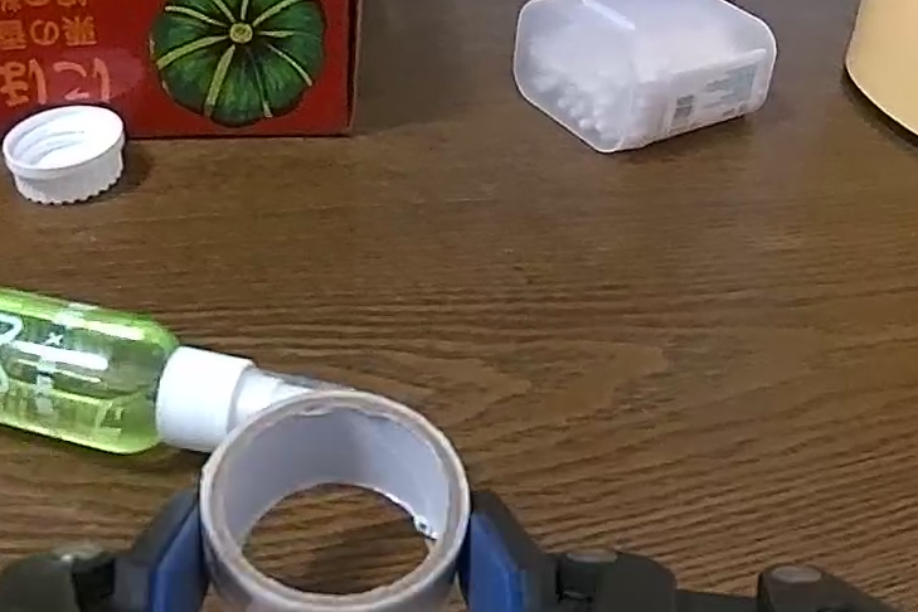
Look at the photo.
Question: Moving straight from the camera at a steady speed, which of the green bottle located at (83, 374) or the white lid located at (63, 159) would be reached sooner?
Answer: the green bottle

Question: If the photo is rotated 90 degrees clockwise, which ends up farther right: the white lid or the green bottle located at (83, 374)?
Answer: the white lid

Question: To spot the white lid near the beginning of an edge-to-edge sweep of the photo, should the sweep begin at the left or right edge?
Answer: left

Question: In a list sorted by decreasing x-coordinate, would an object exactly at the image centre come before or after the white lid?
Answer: before

